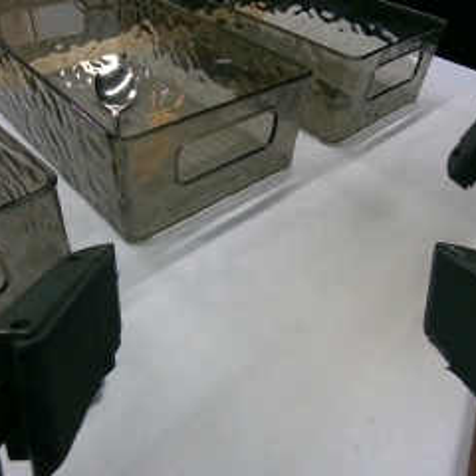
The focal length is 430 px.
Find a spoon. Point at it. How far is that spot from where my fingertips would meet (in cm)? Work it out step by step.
Where the fingertips would meet: at (276, 267), depth ≈ 11.4 cm
Spoon: at (116, 80), depth ≈ 37.4 cm
Forward = object depth − fingertip depth = 37.4 − 11.4 = 26.0 cm
Right of the fingertips ≈ -11.7 cm
Down from the fingertips ≈ -14.5 cm
Distance = √(forward² + right² + down²) = √(26.0² + (-11.7)² + (-14.5)²) = 32.0 cm
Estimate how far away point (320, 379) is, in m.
0.212
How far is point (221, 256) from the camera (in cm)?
26.7
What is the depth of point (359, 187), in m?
0.330
